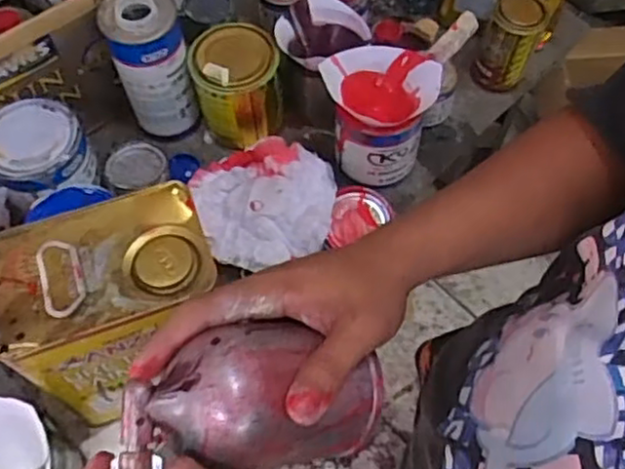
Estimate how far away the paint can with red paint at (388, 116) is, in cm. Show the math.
Edges: (380, 45), (380, 187)
Real size ≈ 17.2 cm
Size in the image = 187 - 45 = 142 px
Focal length ≈ 670 px
Depth = focal length * real size / size in the image = 670 * 17.2 / 142 = 81.2 cm
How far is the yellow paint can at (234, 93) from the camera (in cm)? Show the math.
Edges: (234, 22), (234, 149)
Real size ≈ 15.9 cm
Size in the image = 149 - 22 = 127 px
Depth = focal length * real size / size in the image = 670 * 15.9 / 127 = 83.9 cm
